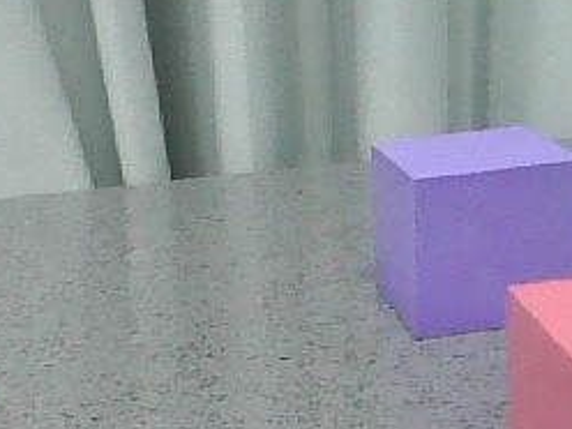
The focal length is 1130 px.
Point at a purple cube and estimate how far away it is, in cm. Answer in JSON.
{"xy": [476, 211], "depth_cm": 39.0}
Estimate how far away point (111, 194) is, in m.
0.631
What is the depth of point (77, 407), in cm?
37.7
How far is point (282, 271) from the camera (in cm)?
48.7
